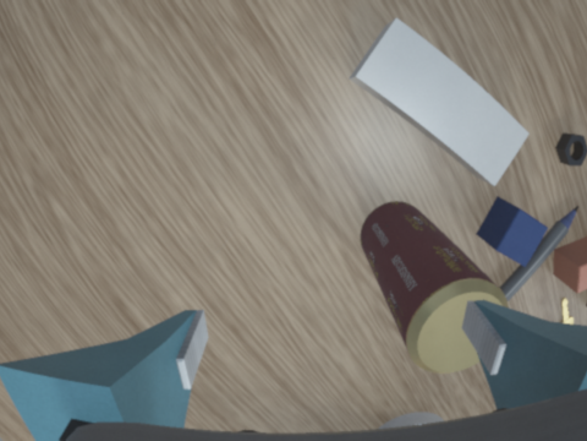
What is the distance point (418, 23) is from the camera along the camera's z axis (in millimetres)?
232

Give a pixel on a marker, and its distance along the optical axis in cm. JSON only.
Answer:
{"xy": [538, 256], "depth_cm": 27.5}

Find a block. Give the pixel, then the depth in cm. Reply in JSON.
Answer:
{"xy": [440, 101], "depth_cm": 22.2}

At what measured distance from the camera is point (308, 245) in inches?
11.16

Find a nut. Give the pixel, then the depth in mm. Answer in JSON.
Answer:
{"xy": [577, 148], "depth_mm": 253}

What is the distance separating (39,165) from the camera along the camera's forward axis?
26.0cm

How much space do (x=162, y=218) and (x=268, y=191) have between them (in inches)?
3.34

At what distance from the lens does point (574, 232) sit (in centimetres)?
28.3

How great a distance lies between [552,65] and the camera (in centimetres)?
23.7

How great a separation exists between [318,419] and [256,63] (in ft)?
1.080

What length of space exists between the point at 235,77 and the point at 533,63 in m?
0.232

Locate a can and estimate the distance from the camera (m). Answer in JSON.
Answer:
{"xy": [426, 284], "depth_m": 0.160}

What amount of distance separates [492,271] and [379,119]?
0.542 ft

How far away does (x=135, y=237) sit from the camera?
11.03 inches

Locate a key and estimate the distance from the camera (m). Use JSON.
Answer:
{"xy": [565, 312], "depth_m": 0.308}

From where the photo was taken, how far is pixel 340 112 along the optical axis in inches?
9.94

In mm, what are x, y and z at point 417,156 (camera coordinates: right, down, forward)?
(91, -47, 262)

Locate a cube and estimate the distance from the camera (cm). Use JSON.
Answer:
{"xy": [511, 230], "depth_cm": 24.3}

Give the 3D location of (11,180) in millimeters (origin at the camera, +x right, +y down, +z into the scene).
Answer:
(-246, -35, 263)

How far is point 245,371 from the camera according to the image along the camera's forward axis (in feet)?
1.058
